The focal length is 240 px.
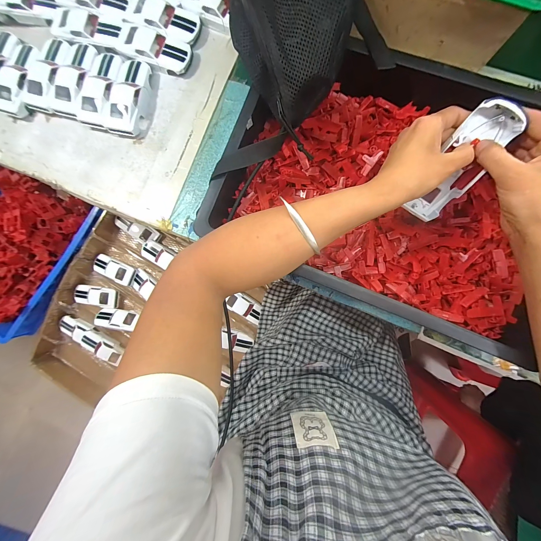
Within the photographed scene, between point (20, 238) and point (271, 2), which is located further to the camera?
point (20, 238)

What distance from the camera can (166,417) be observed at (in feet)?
0.468

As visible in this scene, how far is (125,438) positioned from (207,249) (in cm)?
16.7

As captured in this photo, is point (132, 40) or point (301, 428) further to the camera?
point (132, 40)

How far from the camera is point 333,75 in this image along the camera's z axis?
0.915 feet

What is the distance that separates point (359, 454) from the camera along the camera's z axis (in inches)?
8.30

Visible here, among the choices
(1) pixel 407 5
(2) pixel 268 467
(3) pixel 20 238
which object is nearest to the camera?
(2) pixel 268 467

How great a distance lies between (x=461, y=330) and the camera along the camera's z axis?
0.287 metres

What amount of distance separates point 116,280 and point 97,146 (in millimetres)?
340

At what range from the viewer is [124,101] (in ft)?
1.337

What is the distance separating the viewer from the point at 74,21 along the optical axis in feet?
1.370

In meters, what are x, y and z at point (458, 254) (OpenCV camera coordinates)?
(0.263, -0.023, 0.338)

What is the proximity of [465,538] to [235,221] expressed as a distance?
1.066 feet

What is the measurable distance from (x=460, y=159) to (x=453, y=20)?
251mm

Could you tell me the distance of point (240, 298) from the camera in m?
0.615

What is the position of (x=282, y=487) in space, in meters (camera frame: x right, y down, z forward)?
(0.008, 0.154, 0.171)

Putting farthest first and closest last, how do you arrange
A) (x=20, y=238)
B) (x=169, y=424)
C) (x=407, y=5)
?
1. (x=20, y=238)
2. (x=407, y=5)
3. (x=169, y=424)

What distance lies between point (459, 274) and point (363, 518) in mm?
311

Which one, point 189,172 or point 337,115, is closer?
point 337,115

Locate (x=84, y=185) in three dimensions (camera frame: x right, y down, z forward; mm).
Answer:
(-331, -151, 428)

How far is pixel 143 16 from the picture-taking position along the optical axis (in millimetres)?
409

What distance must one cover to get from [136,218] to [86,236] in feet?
1.094

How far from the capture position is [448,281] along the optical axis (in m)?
0.338
